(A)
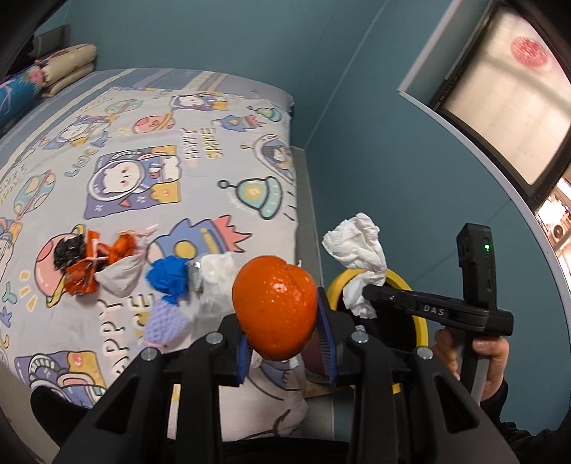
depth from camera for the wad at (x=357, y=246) 9.4 inches.
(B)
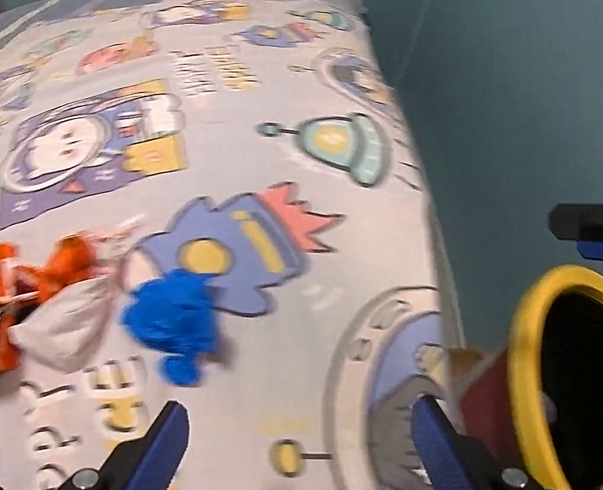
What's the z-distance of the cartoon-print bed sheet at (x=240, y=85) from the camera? 20.4 inches.
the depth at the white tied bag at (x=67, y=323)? 9.0 inches.
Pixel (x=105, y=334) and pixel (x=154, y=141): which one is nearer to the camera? Pixel (x=105, y=334).
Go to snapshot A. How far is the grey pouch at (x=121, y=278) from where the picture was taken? 11.1 inches.
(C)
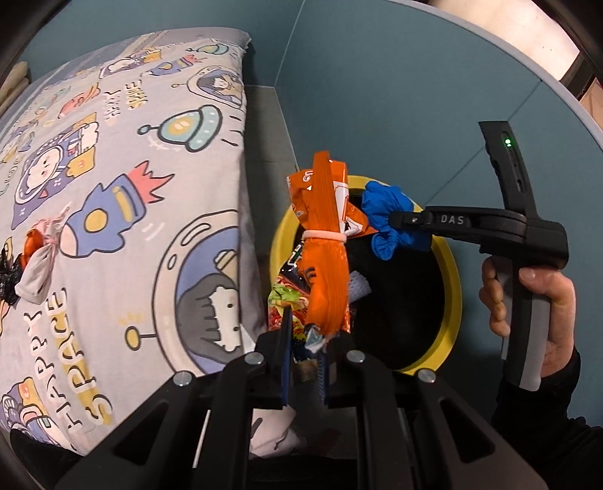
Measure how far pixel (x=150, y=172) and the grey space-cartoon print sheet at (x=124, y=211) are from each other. 3.1 inches.
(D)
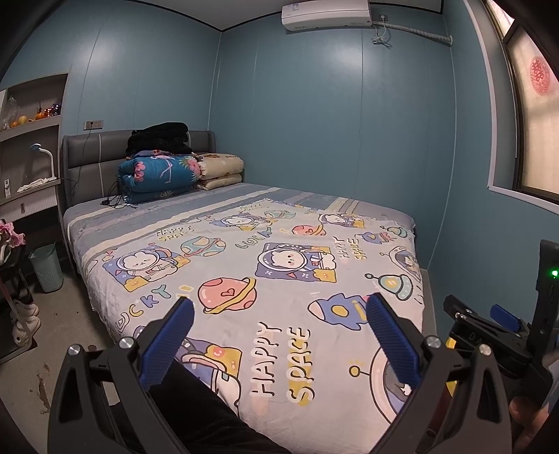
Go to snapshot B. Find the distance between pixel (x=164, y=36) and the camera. 25.3 inches.
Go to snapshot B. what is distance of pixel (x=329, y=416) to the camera 9.6 inches.
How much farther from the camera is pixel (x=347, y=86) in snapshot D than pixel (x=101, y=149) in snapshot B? 43.3 inches.
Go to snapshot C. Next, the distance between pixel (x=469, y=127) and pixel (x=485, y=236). 12.0 inches.
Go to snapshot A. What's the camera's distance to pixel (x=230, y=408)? 10.1 inches.
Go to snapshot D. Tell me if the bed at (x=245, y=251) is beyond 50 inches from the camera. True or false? False.
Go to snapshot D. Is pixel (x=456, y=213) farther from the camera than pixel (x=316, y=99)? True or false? False.
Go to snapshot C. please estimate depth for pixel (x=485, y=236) 4.9 inches.
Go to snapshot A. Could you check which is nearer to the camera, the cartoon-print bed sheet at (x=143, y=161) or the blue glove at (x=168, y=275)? The blue glove.
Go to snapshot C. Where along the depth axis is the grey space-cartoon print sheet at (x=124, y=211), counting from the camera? 10.0 inches.
